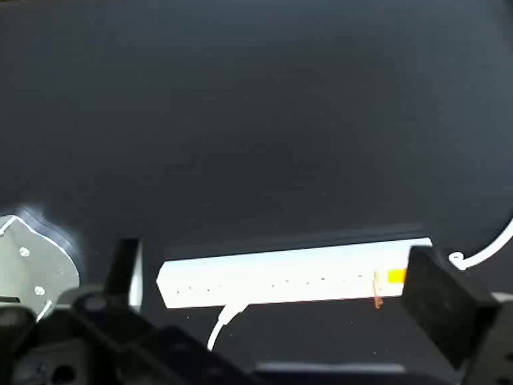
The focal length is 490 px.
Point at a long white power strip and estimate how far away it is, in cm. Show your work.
Position in the image: (355, 271)
Opposite edges: (292, 250), (297, 301)
Span in pixels = √((297 − 292)² + (301 − 250)²) = 51 px
Actual span ≈ 6.3 cm
Distance from the camera = focal length × actual span / span in pixels = 490 × 6.3 / 51 = 60.5 cm
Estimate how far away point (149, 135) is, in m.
0.564
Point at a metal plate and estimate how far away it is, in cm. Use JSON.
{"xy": [3, 266], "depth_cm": 72.0}
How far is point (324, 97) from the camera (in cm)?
49.5
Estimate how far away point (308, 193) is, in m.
0.554
